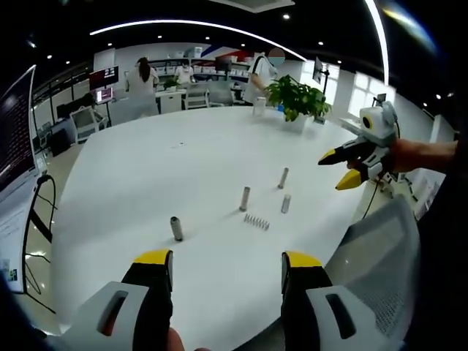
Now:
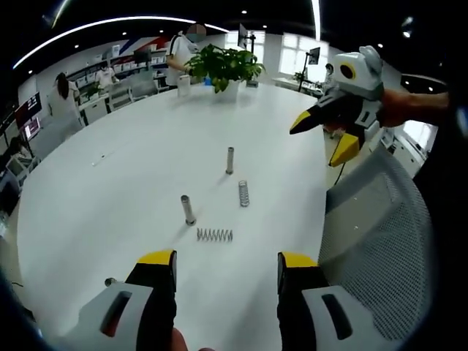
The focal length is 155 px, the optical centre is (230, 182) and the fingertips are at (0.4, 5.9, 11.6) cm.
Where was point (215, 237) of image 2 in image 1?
[256, 223]
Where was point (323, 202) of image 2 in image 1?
[342, 230]
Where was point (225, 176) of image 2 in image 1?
[276, 188]
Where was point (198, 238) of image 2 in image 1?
[245, 220]
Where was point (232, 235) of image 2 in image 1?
[268, 226]
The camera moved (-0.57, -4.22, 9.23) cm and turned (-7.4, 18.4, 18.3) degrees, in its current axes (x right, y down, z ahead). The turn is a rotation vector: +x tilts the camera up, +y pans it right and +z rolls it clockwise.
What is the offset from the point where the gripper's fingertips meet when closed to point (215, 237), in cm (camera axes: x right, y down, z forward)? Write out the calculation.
In image 1: (256, 223)
Lens distortion: small
Without the rotation = (256, 223) rotated by (7.4, -18.4, -18.3) degrees = (215, 200)
Disparity in y = 200 − 237 = -37 px
Pixels from centre = 200 − 182 = 18 px
Depth = (focal length × move down − pixels from centre × move ahead) ÷ disparity = (155 × (-4.22) − 18 × 9.23) ÷ (-37) = (-654.1 − 166.14) ÷ (-37) = -820.24 ÷ (-37) = 22.2 cm
Right of the camera ≈ -2.3 cm
Down from the camera ≈ 8.2 cm
Offset = (right, down, depth) − fingertips = (-2.3, 8.2, 22.2) − (0.4, 5.9, 11.6) = (-2.7, 2.3, 10.6) cm
Would closing now pinch that exact spot? no
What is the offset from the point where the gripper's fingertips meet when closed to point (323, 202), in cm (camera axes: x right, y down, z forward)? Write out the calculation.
In image 1: (342, 230)
Lens distortion: too large to triangulate
Depth by eye ≈ 27.5 cm
Right of the camera ≈ 19.1 cm
Down from the camera ≈ 4.2 cm
Offset = (right, down, depth) − fingertips = (19.1, 4.2, 27.5) − (0.4, 5.9, 11.6) = (18.7, -1.7, 15.9) cm
Would closing now pinch that exact spot? no
